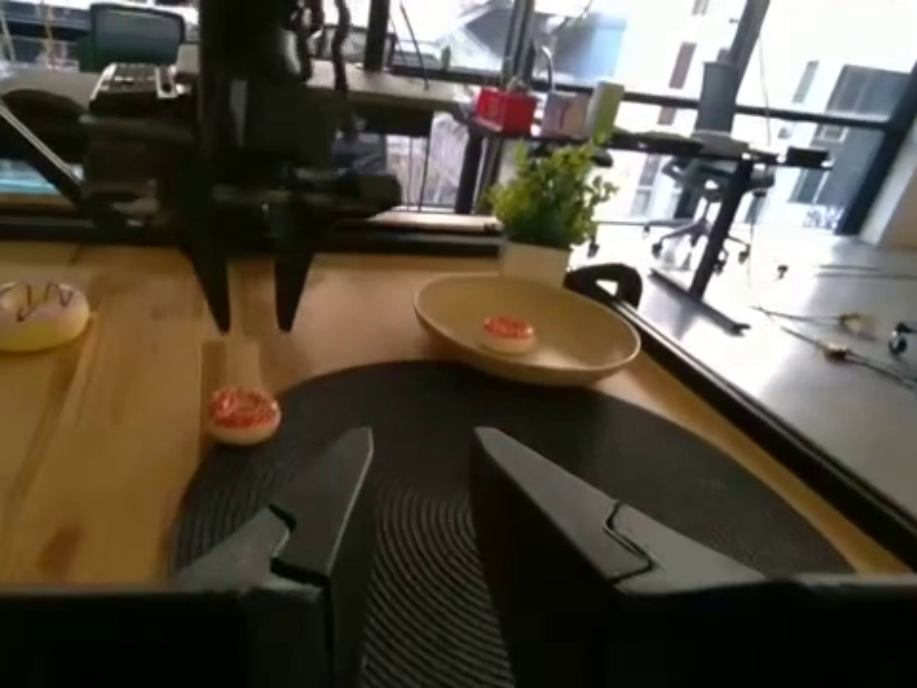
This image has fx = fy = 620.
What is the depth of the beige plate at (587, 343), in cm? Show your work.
True size ≈ 18.6 cm
Opposite edges: (415, 305), (633, 357)
Size in the image = √((633 − 415)² + (357 − 305)²) = 224 px
Depth = focal length × true size ÷ size in the image = 620 × 18.6 ÷ 224 = 51.5 cm
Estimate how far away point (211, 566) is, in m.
0.061
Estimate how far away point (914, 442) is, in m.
2.152
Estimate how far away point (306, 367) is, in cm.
49.2
